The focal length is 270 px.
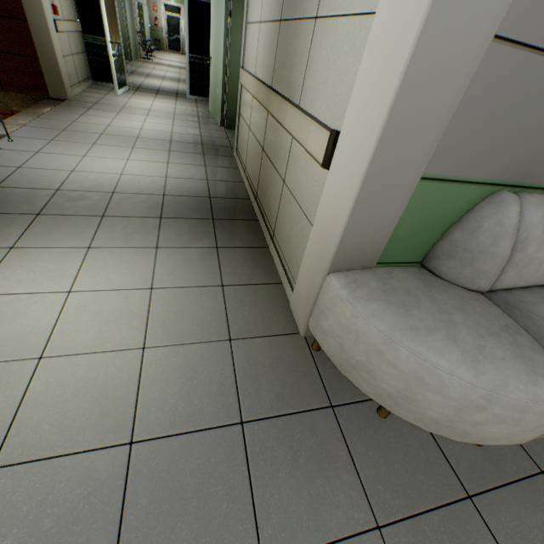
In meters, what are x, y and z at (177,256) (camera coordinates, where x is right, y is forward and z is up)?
(-0.79, 2.26, 0.13)

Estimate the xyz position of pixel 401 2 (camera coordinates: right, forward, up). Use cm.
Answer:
(43, 91, 90)

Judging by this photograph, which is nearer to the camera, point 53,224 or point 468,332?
point 468,332

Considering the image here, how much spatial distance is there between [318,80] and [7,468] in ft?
7.73

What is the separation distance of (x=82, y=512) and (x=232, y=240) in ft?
6.49

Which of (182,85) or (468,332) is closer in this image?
(468,332)

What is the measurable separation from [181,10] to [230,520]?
25.1 meters

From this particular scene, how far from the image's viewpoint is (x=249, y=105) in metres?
3.34

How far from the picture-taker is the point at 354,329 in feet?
4.28

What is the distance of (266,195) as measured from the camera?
8.85ft

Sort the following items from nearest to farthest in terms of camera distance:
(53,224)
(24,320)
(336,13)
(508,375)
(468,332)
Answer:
(508,375), (468,332), (336,13), (24,320), (53,224)

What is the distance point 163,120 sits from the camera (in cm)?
537

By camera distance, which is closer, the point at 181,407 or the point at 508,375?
the point at 508,375

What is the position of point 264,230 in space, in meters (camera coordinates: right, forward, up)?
(-0.07, 2.72, 0.41)

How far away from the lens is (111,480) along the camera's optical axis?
1110 millimetres

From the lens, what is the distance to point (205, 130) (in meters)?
5.30

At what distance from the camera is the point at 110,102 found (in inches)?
227

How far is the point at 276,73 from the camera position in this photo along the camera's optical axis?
229cm

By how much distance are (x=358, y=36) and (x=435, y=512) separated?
213cm

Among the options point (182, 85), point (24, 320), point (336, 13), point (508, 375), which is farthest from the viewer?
point (182, 85)

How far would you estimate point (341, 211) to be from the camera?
51.4 inches

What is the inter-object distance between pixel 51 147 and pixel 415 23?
14.2 ft

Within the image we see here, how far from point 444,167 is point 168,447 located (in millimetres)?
1785
